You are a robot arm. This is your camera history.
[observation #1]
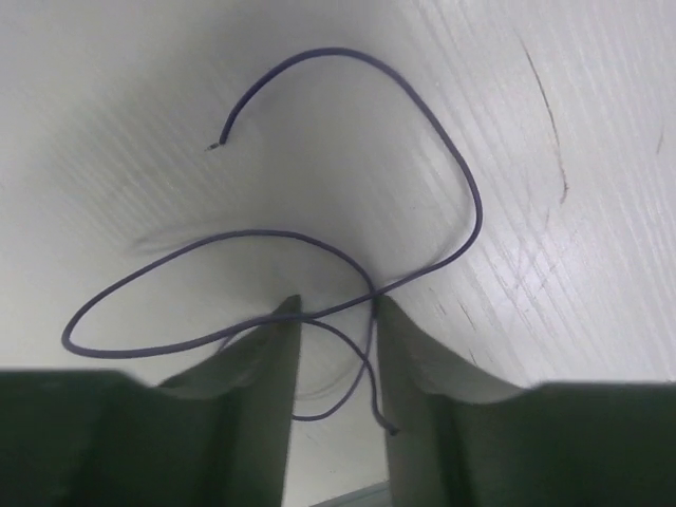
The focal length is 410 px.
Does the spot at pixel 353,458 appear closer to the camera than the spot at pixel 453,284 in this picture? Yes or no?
No
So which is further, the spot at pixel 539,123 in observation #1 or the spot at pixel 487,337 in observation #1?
The spot at pixel 487,337 in observation #1
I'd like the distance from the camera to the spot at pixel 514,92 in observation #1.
4.8 inches
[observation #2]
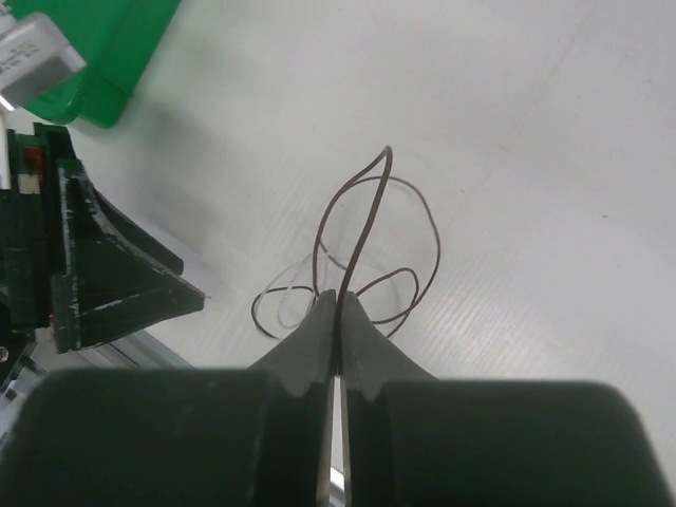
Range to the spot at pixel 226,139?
13.6 inches
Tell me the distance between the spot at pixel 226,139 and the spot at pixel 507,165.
8.9 inches
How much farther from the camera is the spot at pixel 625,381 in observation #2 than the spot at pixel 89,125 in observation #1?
6.6 inches
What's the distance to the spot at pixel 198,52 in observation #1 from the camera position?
4.5 inches
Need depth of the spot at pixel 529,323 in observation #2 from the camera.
11.9 inches
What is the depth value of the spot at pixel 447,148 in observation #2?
12.7 inches
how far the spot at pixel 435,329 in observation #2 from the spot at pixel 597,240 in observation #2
5.3 inches
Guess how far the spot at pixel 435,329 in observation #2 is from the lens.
12.2 inches
